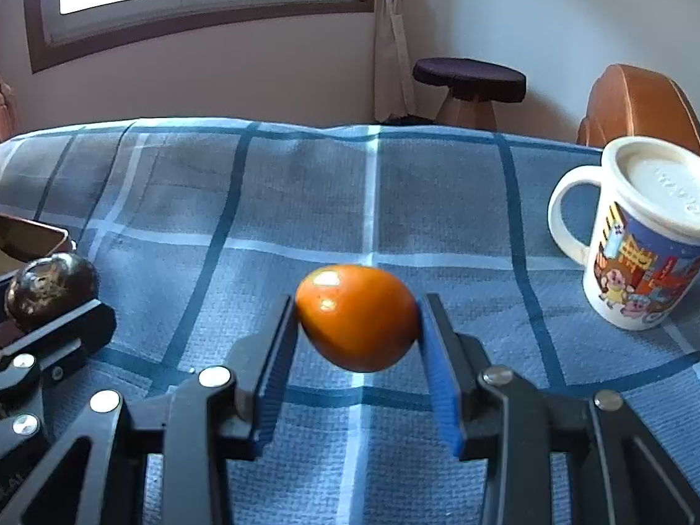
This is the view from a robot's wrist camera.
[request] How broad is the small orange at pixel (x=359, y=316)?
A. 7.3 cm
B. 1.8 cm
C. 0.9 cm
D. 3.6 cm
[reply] D
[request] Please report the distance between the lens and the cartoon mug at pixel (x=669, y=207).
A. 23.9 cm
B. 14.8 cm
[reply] B
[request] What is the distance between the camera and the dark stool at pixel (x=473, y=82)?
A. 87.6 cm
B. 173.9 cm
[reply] B
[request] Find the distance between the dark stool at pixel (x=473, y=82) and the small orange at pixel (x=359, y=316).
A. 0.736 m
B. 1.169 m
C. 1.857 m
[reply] C
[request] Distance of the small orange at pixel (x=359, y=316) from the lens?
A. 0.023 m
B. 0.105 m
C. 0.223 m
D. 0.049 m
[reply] B
